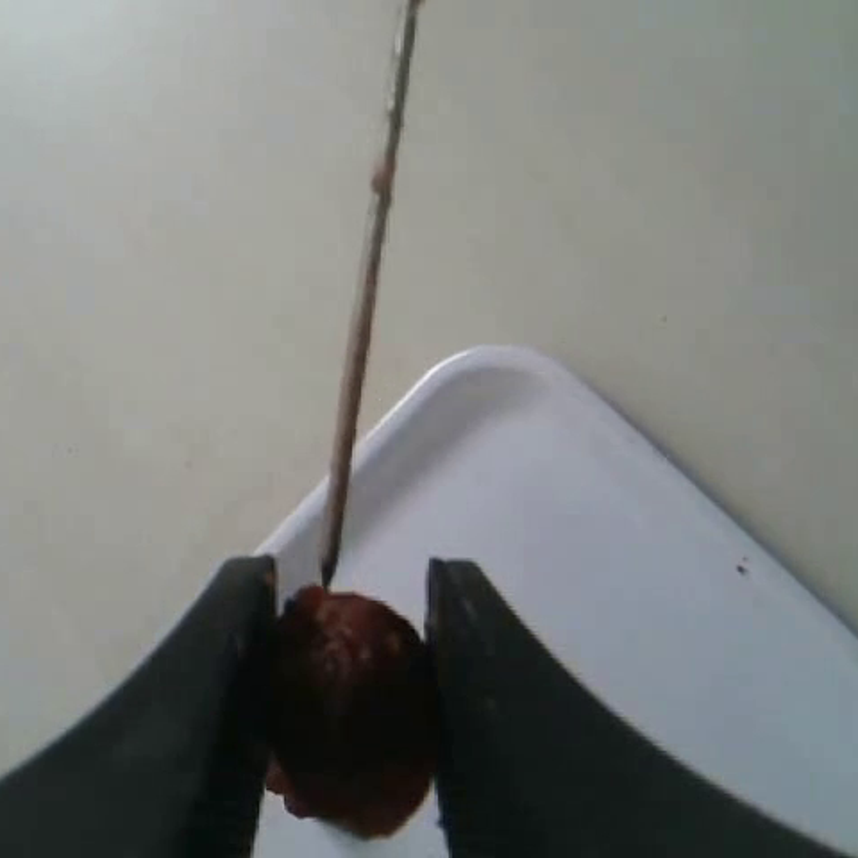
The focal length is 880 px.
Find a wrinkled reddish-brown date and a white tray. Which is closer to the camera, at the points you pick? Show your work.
Wrinkled reddish-brown date: pixel (354, 687), depth ~ 10.4 cm
White tray: pixel (501, 465), depth ~ 25.6 cm
Compare the depths: 10.4 < 25.6
Answer: wrinkled reddish-brown date
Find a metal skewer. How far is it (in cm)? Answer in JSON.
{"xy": [406, 36], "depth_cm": 27.1}
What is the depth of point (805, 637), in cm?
22.6
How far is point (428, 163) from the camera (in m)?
0.27
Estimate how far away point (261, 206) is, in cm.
29.0
